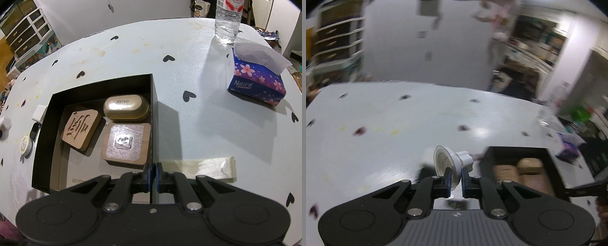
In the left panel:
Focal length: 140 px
the smartwatch at (x=34, y=131) depth value (cm): 25.6
the black box at (x=154, y=113) depth value (cm): 15.7
the gold KINYO case at (x=125, y=106) depth value (cm): 20.2
the white charger at (x=38, y=112) depth value (cm): 25.6
the tape strip at (x=206, y=166) depth value (cm): 18.5
